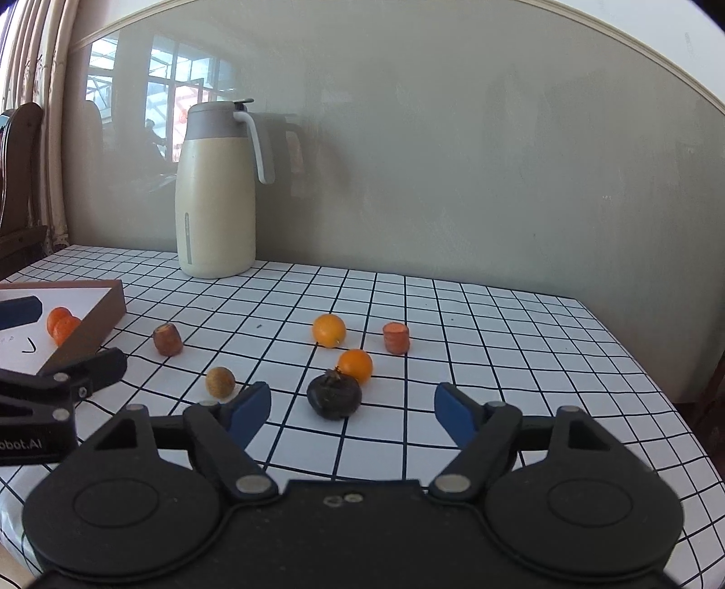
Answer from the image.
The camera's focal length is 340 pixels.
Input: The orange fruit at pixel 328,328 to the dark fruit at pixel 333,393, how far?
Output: 4 inches
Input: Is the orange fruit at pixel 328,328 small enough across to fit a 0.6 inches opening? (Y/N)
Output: N
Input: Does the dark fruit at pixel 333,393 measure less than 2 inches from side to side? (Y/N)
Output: Y
